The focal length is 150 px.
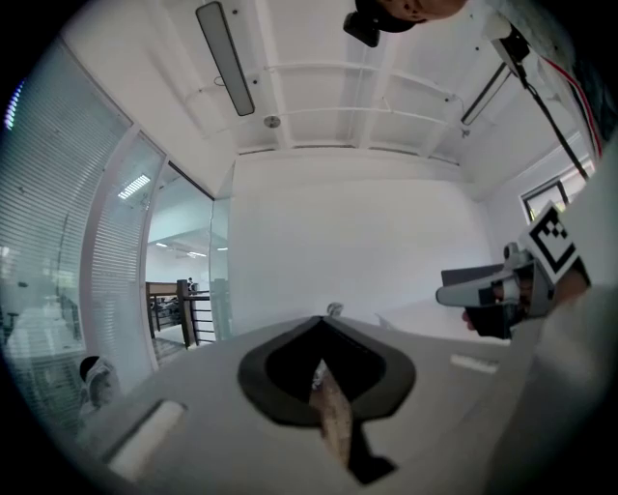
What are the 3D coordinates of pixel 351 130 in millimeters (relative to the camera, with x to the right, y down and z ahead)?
(637, -1944, 2048)

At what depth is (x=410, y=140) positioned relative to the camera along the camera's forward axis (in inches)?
83.97

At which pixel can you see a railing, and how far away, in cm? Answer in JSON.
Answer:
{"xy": [188, 310], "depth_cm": 174.1}

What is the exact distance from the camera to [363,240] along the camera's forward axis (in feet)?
5.82

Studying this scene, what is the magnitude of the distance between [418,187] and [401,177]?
0.34 m

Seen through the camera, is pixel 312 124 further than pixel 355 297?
Yes

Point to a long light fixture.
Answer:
(227, 58)

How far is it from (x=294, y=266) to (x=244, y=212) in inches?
40.75

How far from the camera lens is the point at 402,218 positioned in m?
1.83

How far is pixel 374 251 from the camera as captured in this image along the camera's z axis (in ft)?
5.70

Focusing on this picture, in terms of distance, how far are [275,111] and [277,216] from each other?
1517 mm

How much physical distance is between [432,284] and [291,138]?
3146mm

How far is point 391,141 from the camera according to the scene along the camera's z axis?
221.9cm

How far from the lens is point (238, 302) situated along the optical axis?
1.61 m

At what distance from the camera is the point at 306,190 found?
1957 mm

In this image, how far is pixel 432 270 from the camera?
1.67 meters

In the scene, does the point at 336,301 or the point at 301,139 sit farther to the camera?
the point at 301,139

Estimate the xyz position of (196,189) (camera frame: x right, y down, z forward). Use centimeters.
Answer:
(-130.0, -61.3, 128.5)

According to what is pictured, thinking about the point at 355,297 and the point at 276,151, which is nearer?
the point at 355,297
